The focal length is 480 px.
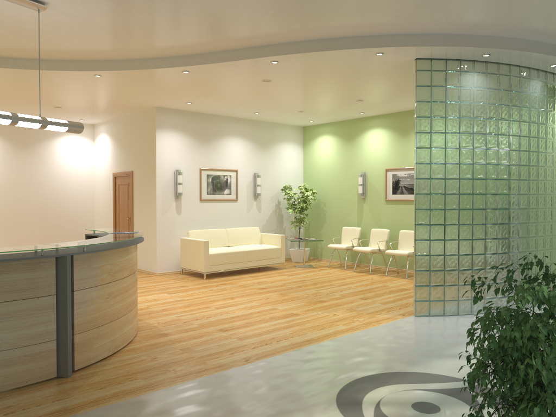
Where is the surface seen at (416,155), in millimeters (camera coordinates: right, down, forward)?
(1799, -687, 6245)

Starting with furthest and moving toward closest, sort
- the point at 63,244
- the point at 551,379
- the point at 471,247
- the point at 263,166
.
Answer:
1. the point at 263,166
2. the point at 471,247
3. the point at 63,244
4. the point at 551,379

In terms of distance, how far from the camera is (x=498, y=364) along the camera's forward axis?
1.45 meters

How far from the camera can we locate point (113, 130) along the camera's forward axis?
11020 mm

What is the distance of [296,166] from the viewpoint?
12093mm

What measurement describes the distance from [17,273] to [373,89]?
6057mm

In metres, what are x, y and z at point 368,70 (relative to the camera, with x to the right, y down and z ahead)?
(1.29, -1.95, 6.82)

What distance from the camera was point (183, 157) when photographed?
993cm

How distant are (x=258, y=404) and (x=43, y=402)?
1644 mm

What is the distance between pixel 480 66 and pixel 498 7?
1475 mm

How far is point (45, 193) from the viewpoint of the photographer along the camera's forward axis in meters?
11.2

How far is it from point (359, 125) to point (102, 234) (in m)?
6.62

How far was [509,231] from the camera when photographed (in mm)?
6552

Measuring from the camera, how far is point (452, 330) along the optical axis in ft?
18.5

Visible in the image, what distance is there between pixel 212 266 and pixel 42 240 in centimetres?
463

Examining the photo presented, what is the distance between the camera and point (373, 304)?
7.02 metres

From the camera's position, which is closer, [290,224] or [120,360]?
[120,360]

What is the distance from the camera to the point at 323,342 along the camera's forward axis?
17.0 feet

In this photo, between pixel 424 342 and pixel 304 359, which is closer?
pixel 304 359

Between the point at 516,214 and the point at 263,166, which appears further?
the point at 263,166

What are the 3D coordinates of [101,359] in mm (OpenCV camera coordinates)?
(-1680, 1432, 4577)

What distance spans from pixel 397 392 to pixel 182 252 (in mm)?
6513

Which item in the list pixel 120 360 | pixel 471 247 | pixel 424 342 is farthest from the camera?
pixel 471 247
